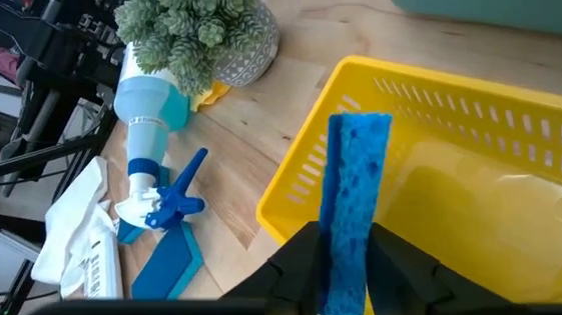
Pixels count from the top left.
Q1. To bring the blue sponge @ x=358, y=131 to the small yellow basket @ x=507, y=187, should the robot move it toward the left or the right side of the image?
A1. right

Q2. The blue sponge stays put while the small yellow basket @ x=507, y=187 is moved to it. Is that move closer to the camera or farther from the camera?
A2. closer

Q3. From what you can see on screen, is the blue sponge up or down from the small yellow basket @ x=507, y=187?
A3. up

